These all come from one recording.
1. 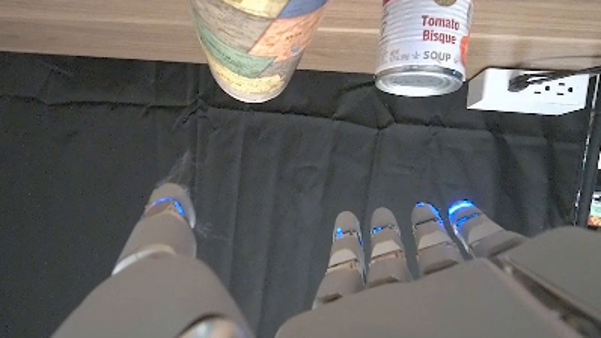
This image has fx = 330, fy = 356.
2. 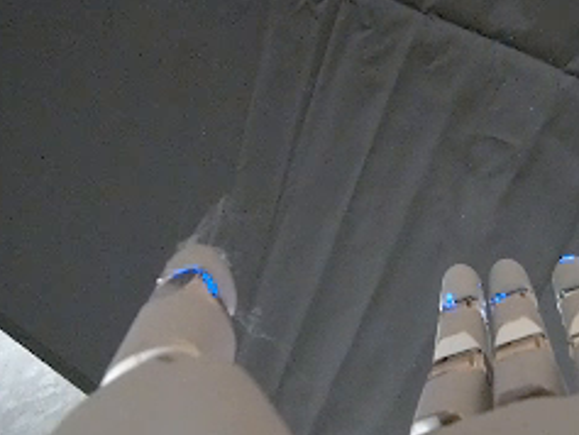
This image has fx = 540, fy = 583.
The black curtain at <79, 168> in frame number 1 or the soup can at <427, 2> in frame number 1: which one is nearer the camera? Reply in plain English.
Closer: the soup can
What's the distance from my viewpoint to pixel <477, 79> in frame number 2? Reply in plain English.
Somewhere near 26 inches.
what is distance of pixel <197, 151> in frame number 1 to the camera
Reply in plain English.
30 inches, roughly.
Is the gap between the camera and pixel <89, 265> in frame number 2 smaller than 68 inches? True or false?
True
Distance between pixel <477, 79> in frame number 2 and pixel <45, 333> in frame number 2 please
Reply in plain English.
Estimated: 36 inches.
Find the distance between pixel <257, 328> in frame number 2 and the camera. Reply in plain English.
The depth is 34 inches.
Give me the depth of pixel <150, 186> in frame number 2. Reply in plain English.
The camera is 38 inches from pixel <150, 186> in frame number 2.
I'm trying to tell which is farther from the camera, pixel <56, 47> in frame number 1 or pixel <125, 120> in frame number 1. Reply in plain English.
It's pixel <125, 120> in frame number 1.
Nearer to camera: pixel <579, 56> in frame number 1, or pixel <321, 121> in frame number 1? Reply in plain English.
Going with pixel <579, 56> in frame number 1.
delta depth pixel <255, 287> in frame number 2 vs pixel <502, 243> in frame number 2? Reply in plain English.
Close to 8 inches.
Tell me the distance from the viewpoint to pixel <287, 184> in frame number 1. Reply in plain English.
It's roughly 29 inches from the lens.
